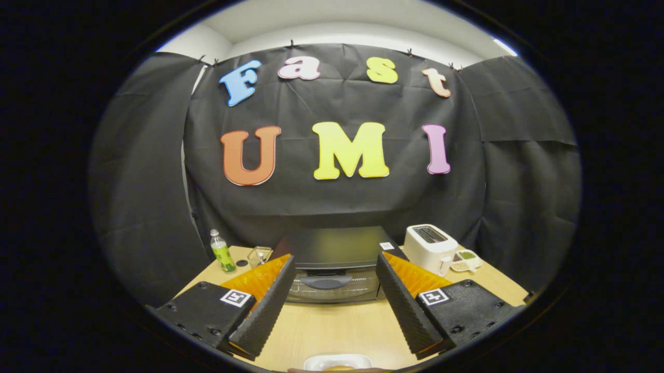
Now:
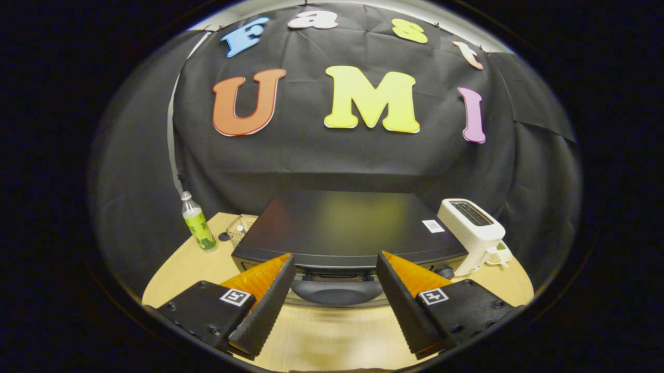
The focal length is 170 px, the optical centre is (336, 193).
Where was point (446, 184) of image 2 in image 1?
[417, 213]
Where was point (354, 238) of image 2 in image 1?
[335, 255]
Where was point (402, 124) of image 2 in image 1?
[374, 170]
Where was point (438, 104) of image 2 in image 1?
[404, 146]
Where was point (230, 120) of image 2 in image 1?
[239, 172]
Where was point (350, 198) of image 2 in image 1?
[335, 233]
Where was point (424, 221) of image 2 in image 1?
[381, 244]
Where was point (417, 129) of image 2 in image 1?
[387, 173]
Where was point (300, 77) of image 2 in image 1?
[292, 135]
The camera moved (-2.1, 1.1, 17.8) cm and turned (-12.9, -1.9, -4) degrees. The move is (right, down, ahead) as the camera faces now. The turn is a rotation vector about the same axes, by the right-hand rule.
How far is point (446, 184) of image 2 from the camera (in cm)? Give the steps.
In image 1: (417, 213)
Lens distortion: too large to triangulate
Depth by eye ≈ 58.7 cm
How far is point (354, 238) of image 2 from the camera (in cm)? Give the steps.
In image 1: (335, 255)
Lens distortion: too large to triangulate
Depth by eye ≈ 22.2 cm
